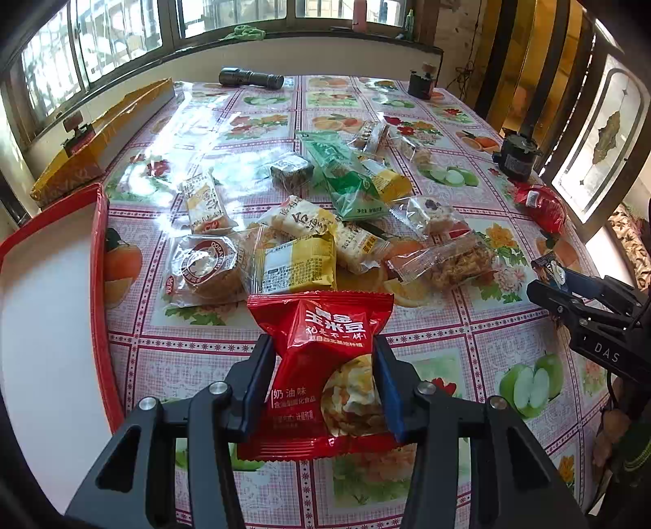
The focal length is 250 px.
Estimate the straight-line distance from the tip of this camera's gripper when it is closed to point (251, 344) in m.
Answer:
0.05

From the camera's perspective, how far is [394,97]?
0.41 m

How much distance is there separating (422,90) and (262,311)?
1.867ft

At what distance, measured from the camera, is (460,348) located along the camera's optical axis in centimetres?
15.1

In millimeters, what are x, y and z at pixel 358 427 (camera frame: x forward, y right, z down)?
(85, 14, 60)

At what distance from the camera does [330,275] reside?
0.15m

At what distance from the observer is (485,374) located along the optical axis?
0.461ft

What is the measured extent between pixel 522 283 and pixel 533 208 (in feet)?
0.41

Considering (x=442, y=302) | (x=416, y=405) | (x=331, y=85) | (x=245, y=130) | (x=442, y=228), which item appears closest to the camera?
(x=416, y=405)

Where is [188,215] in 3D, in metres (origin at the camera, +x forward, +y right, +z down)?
(0.185, -0.112, -0.051)

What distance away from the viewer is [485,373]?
141 mm

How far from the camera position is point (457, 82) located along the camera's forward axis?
3.057ft

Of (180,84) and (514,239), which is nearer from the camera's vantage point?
(514,239)

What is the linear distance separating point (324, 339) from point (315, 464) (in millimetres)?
86

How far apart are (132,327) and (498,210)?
0.37m

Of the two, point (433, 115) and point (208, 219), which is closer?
point (208, 219)

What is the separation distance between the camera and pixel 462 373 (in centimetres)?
14.2

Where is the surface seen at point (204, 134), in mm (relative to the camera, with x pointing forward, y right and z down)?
(281, -165, -197)

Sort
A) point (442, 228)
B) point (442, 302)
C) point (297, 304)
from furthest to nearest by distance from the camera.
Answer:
point (442, 228)
point (442, 302)
point (297, 304)

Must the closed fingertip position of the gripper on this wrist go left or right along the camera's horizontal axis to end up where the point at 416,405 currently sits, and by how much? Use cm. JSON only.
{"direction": "right", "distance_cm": 3.1}

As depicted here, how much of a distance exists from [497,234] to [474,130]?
29.5 cm

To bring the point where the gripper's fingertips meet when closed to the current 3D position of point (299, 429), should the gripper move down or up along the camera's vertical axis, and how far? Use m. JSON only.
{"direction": "down", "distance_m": 0.025}

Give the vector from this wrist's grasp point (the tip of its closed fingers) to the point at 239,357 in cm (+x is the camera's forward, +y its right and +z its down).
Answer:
(1.6, -5.2, 1.7)

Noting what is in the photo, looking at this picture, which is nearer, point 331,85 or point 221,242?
point 221,242

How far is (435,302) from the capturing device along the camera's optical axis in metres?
0.17

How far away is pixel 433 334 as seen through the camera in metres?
0.16

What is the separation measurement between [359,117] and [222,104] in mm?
235
